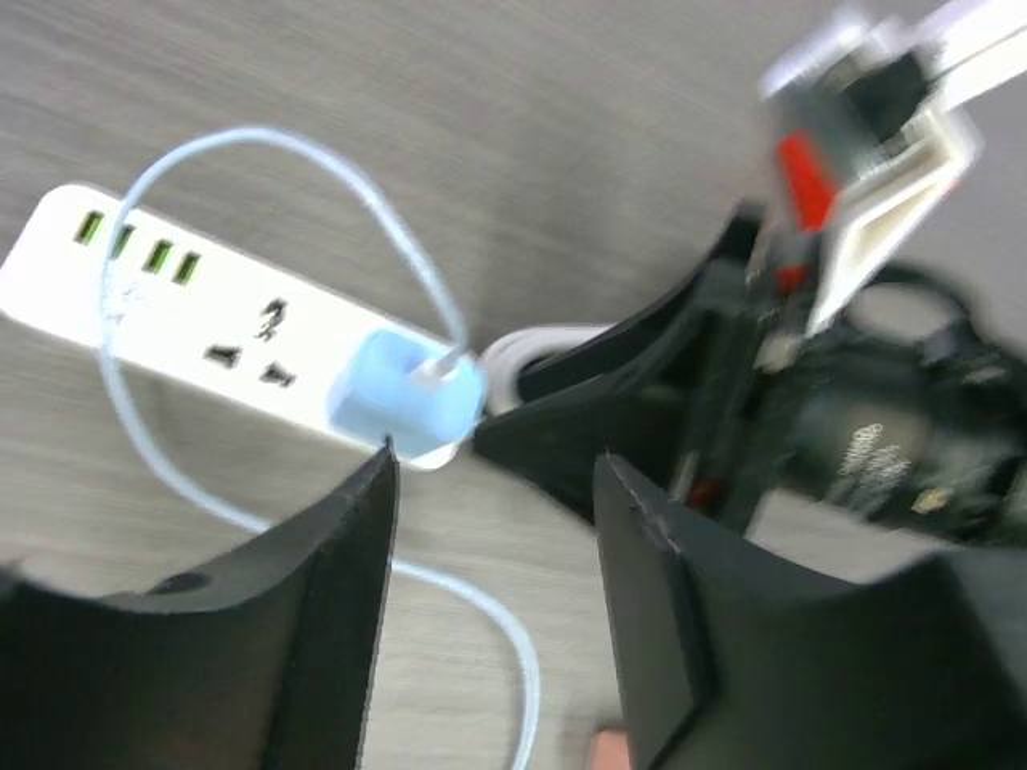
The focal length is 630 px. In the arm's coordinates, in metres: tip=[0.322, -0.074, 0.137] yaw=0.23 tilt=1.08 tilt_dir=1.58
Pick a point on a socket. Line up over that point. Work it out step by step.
Socket: at (209, 316)
Spot straight below the gripper: (388, 476)
Gap right in the image ≈ -0.071 m
Gap up in the image ≈ 0.056 m
Image right, in the arm's axes = (cos(yaw), sin(yaw)) = (cos(0.23), sin(0.23)) = (0.974, 0.228)
Image up, in the arm's axes = (-sin(yaw), cos(yaw)) = (-0.228, 0.974)
Move = gap right × image right + gap up × image up = -0.071 × (0.974, 0.228) + 0.056 × (-0.228, 0.974) = (-0.082, 0.038) m
Target = tip + move = (0.322, -0.074) + (-0.082, 0.038) = (0.240, -0.036) m
Length of the move = √((-0.082)² + 0.038²) = 0.090 m
Lined up before moving (within 0.02 m)? 0.090 ≥ 0.02, so no
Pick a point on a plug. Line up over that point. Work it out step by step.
Plug: at (390, 393)
Spot straight below the gripper: (388, 476)
Gap right in the image ≈ -0.015 m
Gap up in the image ≈ 0.025 m
Image right, in the arm's axes = (cos(yaw), sin(yaw)) = (cos(0.23), sin(0.23)) = (0.974, 0.228)
Image up, in the arm's axes = (-sin(yaw), cos(yaw)) = (-0.228, 0.974)
Move = gap right × image right + gap up × image up = -0.015 × (0.974, 0.228) + 0.025 × (-0.228, 0.974) = (-0.020, 0.021) m
Target = tip + move = (0.322, -0.074) + (-0.020, 0.021) = (0.302, -0.053) m
Length of the move = √((-0.020)² + 0.021²) = 0.029 m
Lined up before moving (within 0.02 m)? 0.029 ≥ 0.02, so no
